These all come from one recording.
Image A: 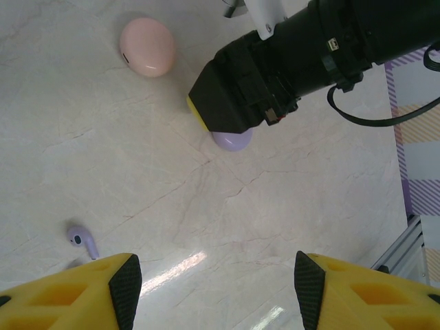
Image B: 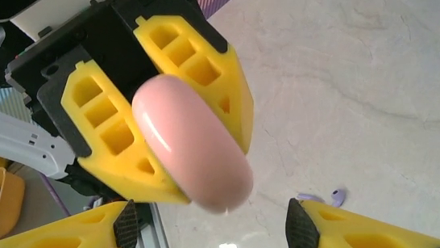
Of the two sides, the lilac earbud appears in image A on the left.
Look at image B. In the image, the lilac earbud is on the right.
